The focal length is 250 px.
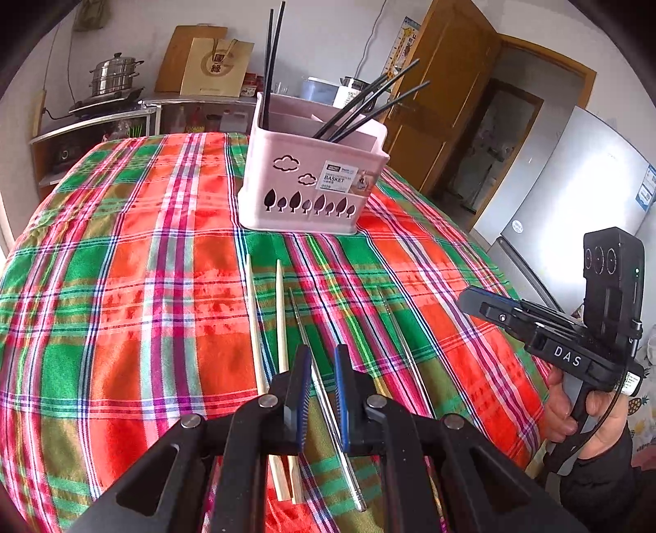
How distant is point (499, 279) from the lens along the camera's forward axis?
1.256 ft

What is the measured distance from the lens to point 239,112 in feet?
3.640

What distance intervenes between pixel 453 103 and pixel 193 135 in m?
1.670

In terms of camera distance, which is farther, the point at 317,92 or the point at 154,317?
the point at 317,92

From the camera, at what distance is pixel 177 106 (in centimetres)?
89.2

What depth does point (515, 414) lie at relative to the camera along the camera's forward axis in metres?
0.189

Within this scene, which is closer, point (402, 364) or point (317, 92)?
point (402, 364)

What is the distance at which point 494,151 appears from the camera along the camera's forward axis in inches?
110.20

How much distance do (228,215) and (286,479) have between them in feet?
0.844

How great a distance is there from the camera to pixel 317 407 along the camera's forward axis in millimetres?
155

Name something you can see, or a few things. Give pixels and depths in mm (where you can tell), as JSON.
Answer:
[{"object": "plaid cloth", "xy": [123, 308], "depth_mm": 149}, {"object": "paper bag", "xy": [215, 68]}, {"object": "steel pot", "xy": [115, 76]}, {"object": "wooden door", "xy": [443, 94], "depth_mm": 1117}, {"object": "fridge", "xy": [574, 197]}, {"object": "pink utensil basket", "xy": [312, 185], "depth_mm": 248}]

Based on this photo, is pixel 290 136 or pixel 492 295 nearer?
pixel 492 295

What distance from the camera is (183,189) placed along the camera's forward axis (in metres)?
0.271

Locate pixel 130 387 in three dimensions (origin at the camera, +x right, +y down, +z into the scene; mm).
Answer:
(-124, 64, 116)

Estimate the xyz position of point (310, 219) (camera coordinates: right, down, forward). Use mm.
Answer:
(-17, -78, 282)

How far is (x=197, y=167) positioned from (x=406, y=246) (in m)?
0.336

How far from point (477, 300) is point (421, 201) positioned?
0.407m

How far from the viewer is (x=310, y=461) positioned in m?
0.128
